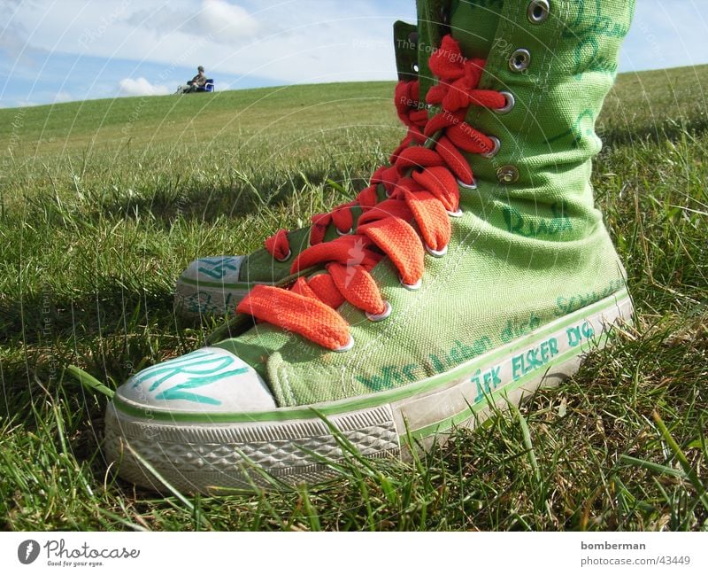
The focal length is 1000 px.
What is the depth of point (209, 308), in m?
0.64
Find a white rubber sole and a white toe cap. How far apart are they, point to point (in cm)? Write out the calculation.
White rubber sole: pixel (352, 418), depth ≈ 46.3 cm
White toe cap: pixel (200, 384), depth ≈ 45.0 cm
Difference in the image plane ≈ 7.1 cm
Depth difference = 46.3 − 45.0 = 1.3 cm
Total distance = √(difference in the image plane² + depth difference²) = √(7.1² + 1.3²) = 7.2 cm
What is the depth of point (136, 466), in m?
0.45
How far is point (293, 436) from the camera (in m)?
0.45
